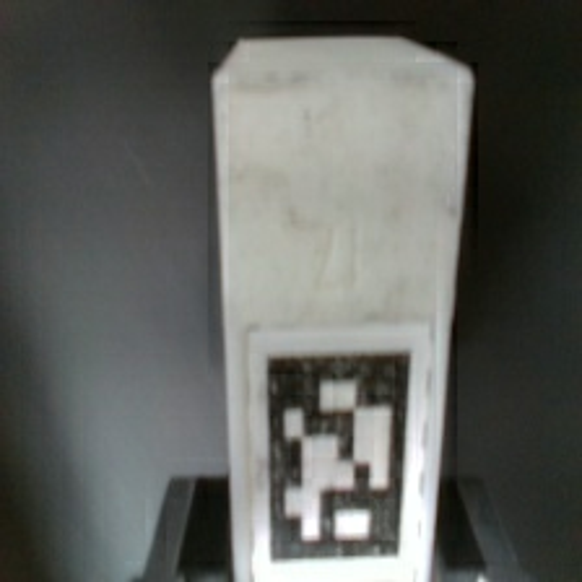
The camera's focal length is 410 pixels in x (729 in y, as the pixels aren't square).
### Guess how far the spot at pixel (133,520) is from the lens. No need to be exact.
104 mm

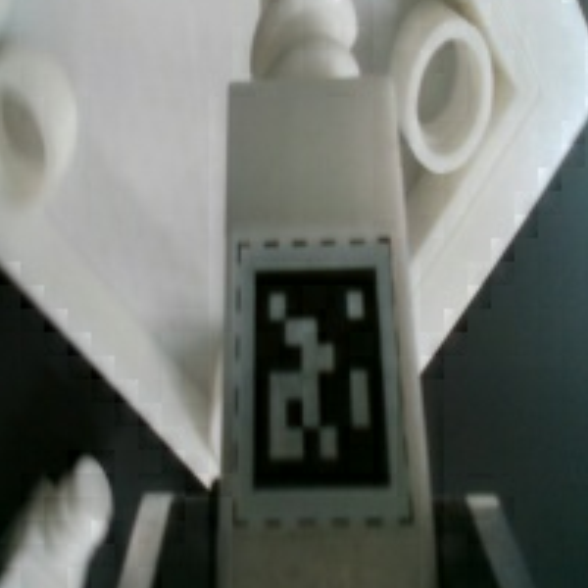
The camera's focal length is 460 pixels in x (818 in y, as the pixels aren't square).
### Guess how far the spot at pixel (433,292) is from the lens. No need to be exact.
200 mm

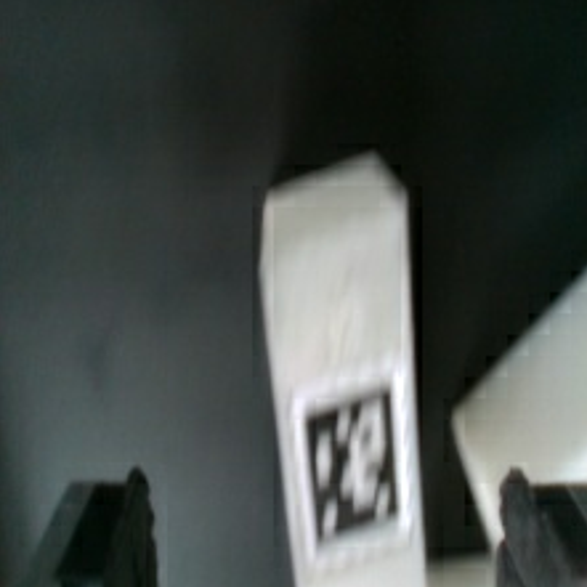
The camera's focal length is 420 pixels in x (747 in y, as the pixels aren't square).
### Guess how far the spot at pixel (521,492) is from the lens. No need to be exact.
77 mm

